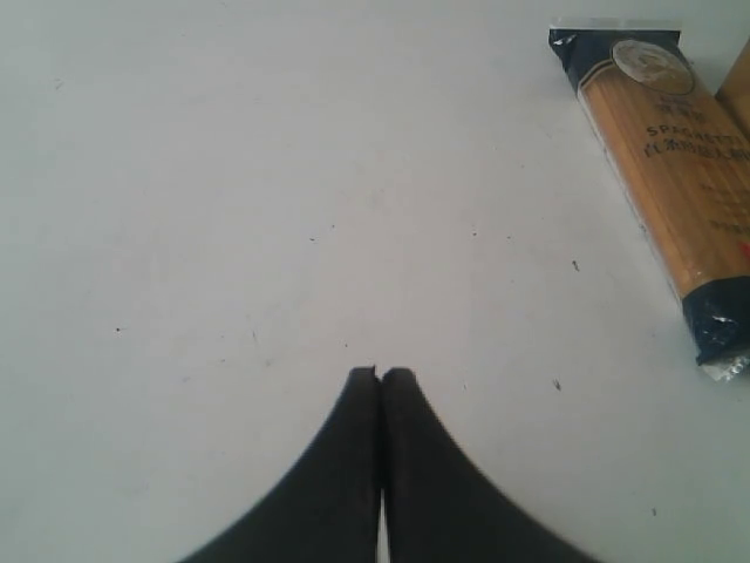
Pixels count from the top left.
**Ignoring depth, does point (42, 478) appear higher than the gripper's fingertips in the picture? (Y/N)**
N.

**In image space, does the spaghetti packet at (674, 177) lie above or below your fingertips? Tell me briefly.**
The spaghetti packet at (674, 177) appears above the fingertips in the picture.

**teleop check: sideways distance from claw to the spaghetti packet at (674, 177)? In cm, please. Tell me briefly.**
Just about 15.8 cm to the right.

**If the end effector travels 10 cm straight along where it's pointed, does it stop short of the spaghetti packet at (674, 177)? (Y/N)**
Y

